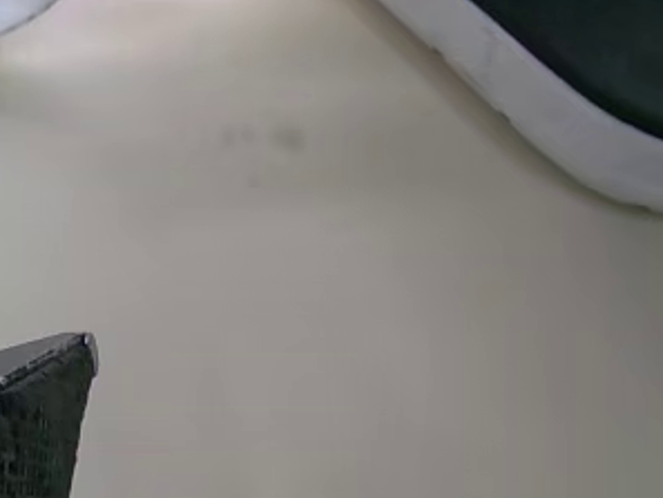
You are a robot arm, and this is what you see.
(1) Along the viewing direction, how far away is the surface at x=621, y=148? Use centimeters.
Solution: approx. 22.2 cm
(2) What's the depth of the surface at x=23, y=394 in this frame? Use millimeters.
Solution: approx. 77 mm
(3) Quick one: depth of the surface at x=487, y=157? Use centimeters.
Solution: approx. 23.4 cm
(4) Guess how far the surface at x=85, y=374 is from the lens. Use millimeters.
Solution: approx. 97 mm
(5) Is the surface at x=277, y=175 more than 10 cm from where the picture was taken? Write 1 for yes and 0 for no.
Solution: 1
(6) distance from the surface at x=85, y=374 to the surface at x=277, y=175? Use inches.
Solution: approx. 5.2 in
